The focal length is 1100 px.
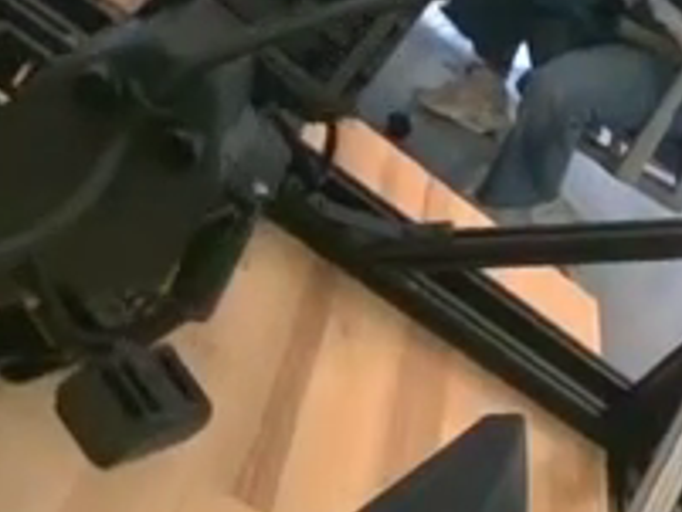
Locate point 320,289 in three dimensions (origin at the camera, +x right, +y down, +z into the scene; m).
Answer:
(-0.009, 0.021, 0.693)

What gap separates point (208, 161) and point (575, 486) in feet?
1.536

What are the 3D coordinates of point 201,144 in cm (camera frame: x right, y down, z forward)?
(-3.6, -3.1, 32.2)

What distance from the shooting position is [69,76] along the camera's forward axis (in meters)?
0.319

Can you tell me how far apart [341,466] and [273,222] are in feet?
0.591

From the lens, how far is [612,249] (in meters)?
0.682

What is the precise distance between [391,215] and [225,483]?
26.7cm

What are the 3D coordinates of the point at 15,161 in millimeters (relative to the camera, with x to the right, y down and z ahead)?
(-88, -26, 335)

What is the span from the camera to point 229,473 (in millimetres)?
548

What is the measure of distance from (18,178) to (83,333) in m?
0.074

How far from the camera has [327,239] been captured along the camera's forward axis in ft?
2.352

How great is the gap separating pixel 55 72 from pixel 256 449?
11.40 inches

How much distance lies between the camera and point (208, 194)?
1.077ft

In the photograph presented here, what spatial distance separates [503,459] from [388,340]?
0.608 meters

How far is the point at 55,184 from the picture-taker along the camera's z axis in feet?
1.097

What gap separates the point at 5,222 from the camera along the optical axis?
0.347 metres

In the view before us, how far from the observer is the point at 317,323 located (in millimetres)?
667

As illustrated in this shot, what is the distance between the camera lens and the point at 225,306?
0.632m

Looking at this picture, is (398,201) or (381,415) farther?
(398,201)
